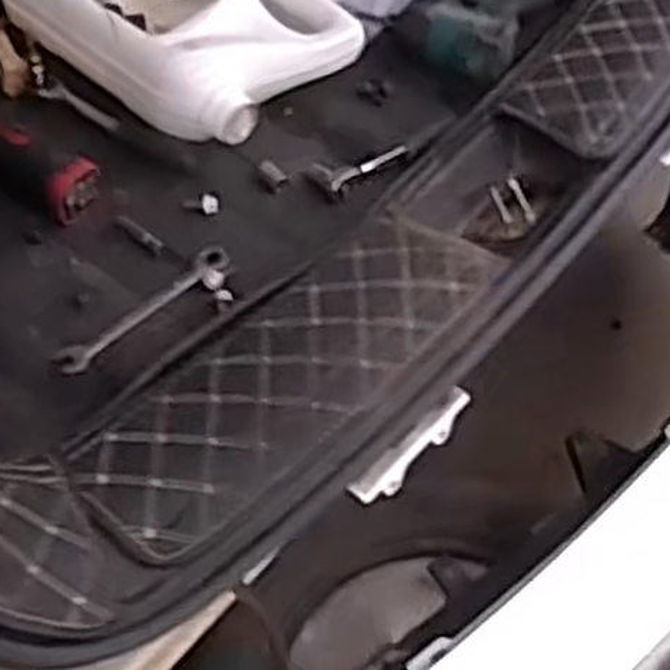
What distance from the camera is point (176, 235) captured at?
2.944 ft

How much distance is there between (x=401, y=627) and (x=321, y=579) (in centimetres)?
12.8

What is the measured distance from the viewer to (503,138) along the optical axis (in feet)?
3.15

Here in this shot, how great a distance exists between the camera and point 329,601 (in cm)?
129.6

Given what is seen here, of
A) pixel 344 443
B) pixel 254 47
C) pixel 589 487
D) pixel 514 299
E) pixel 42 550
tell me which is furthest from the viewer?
pixel 589 487

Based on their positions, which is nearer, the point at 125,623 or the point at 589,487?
the point at 125,623

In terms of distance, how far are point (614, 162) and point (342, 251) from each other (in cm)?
24.6

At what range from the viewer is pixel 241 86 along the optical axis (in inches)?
36.18

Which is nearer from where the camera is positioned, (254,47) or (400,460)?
(400,460)

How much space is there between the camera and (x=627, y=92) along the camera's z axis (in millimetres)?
969

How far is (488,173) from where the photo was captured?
0.94 metres

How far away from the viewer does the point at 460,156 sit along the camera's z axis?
910 millimetres

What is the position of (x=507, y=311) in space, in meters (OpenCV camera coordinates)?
(0.128, -0.018, 0.829)

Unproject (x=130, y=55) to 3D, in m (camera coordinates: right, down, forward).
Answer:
(-0.178, -0.244, 0.924)

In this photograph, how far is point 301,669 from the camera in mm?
1189

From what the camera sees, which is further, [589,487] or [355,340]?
[589,487]

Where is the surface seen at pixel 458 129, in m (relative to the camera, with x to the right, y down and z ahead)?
(0.104, -0.176, 0.938)

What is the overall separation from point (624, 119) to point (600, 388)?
93.5 cm

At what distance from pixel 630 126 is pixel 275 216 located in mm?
313

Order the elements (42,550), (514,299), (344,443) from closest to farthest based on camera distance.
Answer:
(42,550) → (344,443) → (514,299)

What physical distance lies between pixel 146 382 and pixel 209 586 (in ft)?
0.52

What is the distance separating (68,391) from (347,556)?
0.61 m

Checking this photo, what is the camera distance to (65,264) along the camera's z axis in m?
0.88
